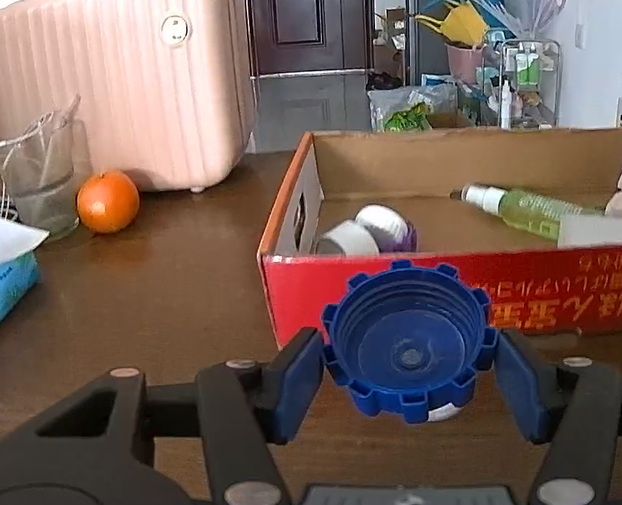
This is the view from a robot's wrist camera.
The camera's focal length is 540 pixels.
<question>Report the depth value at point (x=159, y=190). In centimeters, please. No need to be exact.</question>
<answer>59 centimeters</answer>
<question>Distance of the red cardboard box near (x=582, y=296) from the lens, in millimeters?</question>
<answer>292 millimeters</answer>
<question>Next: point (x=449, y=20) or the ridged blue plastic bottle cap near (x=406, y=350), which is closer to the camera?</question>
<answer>the ridged blue plastic bottle cap near (x=406, y=350)</answer>
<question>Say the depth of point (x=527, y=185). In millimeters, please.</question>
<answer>495 millimeters</answer>
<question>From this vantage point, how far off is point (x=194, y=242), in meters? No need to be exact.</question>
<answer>0.48 meters</answer>
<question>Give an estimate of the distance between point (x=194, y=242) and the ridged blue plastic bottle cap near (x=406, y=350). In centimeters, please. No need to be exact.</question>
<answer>35 centimeters</answer>
